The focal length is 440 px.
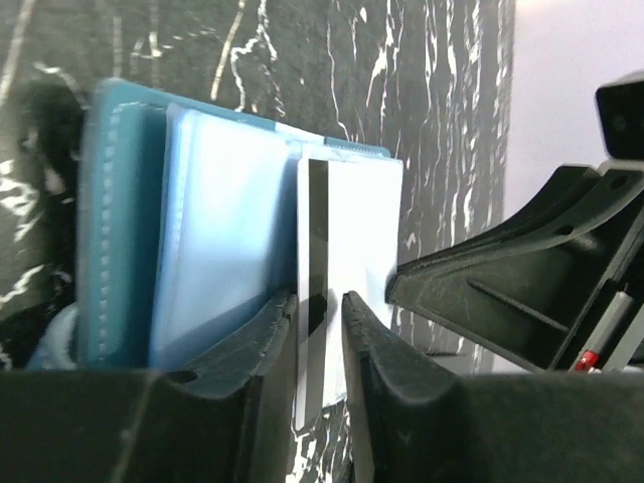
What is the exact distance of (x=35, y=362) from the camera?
0.082 m

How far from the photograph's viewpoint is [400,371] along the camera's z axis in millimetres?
78

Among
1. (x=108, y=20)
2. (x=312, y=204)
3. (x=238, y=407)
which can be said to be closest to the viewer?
(x=238, y=407)

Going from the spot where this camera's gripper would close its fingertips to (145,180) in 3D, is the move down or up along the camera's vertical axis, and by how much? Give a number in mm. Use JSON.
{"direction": "up", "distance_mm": 32}

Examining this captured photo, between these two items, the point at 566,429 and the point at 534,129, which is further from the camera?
the point at 534,129

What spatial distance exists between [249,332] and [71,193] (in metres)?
0.047

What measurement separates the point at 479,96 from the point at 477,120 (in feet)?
0.076

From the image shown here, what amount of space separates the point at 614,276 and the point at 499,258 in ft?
0.167

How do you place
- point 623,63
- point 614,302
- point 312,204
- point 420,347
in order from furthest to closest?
point 623,63 → point 420,347 → point 614,302 → point 312,204

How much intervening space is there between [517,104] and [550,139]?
0.068m

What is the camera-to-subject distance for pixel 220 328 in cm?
11.2

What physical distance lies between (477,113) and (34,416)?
0.447 m

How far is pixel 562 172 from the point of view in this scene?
0.226 meters

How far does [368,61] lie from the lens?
0.661 ft

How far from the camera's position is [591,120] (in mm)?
569

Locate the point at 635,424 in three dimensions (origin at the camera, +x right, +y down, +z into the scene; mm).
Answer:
(23, 13, 31)

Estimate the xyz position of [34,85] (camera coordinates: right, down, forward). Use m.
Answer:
(-0.053, -0.029, 0.080)

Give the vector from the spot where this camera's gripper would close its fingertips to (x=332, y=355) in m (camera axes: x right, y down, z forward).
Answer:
(0.005, 0.023, 0.010)

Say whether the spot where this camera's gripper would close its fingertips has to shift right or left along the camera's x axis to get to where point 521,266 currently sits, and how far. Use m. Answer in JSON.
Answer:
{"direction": "right", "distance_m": 0.091}

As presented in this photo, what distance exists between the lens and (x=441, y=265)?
19.2cm

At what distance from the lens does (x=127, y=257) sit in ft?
0.289

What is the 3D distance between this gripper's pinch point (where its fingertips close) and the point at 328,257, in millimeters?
14

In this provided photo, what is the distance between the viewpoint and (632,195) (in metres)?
0.184

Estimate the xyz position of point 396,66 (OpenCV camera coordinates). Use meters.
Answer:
(0.040, -0.093, 0.232)

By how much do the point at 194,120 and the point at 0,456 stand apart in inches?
2.90

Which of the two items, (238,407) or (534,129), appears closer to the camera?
(238,407)
